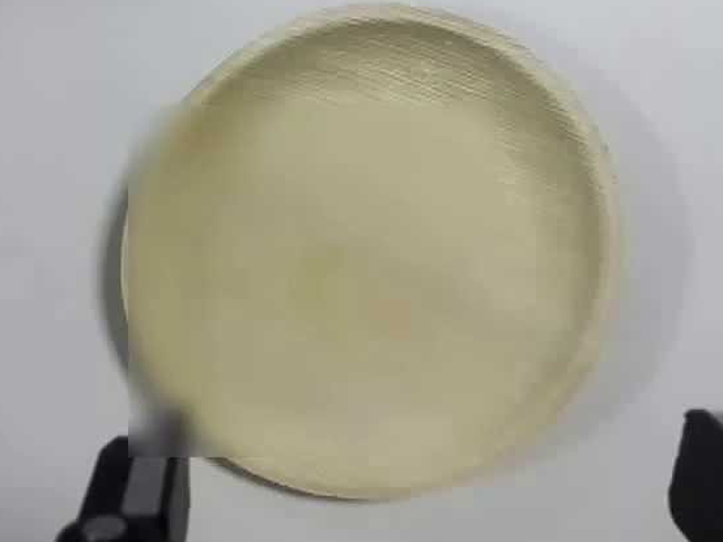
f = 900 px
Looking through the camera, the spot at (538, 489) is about 50.8 cm away.
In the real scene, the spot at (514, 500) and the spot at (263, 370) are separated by 16.1 cm, point to point.
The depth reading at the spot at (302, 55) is 43.5 cm.
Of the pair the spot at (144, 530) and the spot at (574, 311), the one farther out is the spot at (574, 311).
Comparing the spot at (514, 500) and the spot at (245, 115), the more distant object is the spot at (514, 500).
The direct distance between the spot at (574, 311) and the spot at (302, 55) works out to 18.6 cm.
